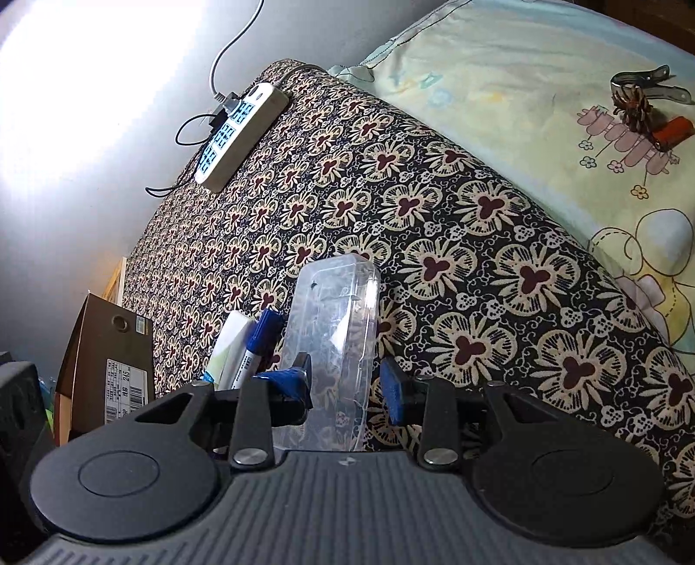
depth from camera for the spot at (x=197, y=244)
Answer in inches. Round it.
About 15 in.
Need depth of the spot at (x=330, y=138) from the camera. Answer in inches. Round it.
About 11 in.
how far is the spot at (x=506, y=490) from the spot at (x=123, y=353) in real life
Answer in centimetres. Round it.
About 43 cm.
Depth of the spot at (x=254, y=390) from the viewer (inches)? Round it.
About 3 in.
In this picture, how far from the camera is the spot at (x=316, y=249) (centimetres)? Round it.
About 24 cm.
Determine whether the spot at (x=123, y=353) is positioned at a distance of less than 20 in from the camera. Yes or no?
Yes.
